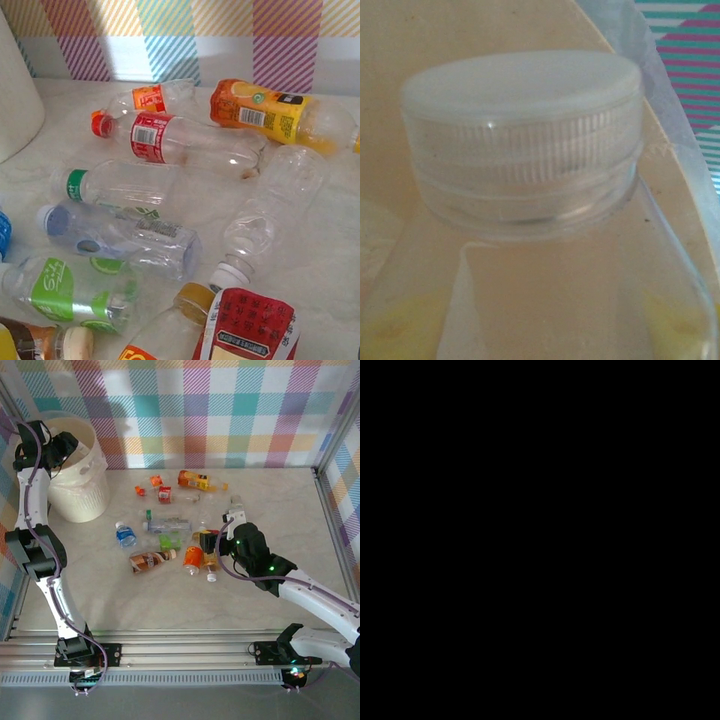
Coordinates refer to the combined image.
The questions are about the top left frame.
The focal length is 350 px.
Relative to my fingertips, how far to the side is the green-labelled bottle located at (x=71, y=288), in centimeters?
left 9.6 centimeters
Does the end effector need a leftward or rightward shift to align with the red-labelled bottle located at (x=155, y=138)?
left
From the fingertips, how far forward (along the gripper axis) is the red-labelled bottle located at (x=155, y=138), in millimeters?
roughly 344 millimeters
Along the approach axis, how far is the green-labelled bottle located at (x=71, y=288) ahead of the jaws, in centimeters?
roughly 16.8 centimeters
